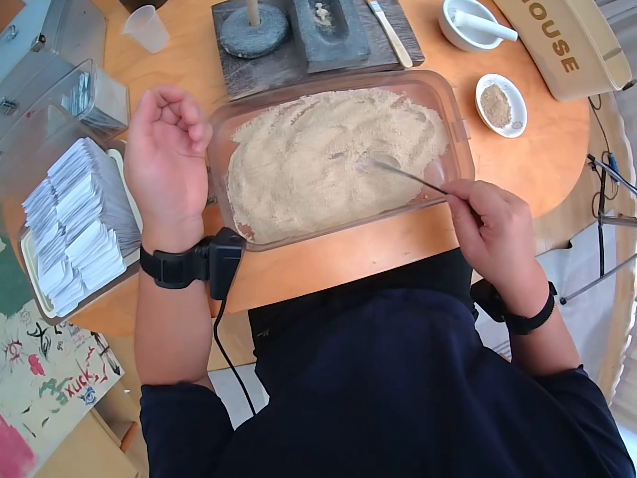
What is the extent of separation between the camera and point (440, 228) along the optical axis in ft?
1.119

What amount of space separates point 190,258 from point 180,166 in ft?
0.268

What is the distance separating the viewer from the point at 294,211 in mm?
305

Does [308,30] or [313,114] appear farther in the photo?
[313,114]

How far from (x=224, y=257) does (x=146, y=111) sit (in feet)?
0.472

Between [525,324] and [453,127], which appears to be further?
[453,127]

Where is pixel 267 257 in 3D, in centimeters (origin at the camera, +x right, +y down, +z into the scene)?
(-5.7, 2.1, 31.4)

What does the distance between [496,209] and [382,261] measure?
0.154 metres

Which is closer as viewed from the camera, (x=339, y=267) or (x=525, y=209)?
(x=525, y=209)

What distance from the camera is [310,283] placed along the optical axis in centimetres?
32.9

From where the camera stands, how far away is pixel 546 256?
1.094 m

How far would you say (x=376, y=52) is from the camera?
0.863 feet

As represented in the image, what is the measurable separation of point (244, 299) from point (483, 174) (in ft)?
1.131

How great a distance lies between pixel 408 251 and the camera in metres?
0.335

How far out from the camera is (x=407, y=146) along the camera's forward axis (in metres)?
0.309

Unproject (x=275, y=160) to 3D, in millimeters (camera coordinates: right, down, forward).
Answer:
(-48, -85, 301)

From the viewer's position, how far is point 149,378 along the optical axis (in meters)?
0.258

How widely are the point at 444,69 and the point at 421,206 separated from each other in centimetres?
19.9

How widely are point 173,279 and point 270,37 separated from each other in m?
0.251

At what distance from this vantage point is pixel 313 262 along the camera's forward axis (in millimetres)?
322

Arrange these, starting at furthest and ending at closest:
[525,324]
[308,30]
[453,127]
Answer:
1. [453,127]
2. [525,324]
3. [308,30]

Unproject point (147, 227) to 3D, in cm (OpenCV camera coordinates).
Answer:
(-14.4, -0.9, 20.8)

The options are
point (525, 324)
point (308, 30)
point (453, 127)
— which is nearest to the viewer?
point (308, 30)
